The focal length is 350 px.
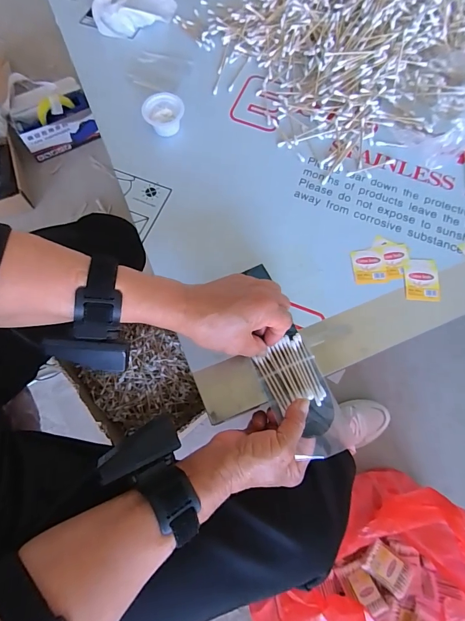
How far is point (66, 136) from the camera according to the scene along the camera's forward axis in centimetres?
98.1

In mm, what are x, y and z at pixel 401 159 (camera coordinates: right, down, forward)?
(223, -200, 463)

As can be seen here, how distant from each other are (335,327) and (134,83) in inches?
17.28

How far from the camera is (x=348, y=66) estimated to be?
468mm

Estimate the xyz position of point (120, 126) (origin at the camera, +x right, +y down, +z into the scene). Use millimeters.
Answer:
(-167, -274, 520)

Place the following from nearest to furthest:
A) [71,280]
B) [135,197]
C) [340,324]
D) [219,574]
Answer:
[71,280], [219,574], [340,324], [135,197]

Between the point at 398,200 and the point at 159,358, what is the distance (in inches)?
20.78

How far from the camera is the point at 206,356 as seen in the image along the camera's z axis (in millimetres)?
380

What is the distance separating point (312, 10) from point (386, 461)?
0.876 meters

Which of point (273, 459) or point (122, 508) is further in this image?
point (273, 459)

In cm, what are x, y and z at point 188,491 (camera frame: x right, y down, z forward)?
(-3.5, 14.6, 28.3)

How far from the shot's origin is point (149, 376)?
2.393 ft

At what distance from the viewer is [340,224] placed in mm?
437

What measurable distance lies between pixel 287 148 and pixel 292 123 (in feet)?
0.138

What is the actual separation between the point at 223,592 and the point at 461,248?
448 mm

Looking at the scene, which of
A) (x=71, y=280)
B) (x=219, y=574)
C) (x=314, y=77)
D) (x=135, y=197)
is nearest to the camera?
(x=71, y=280)

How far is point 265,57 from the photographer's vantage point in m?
0.507

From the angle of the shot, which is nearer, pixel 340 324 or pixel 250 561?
pixel 250 561

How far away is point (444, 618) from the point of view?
537mm

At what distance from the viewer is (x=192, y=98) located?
0.494m

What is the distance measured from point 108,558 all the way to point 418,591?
61.3 cm

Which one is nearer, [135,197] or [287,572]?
[287,572]

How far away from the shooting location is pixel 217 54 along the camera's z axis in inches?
20.40
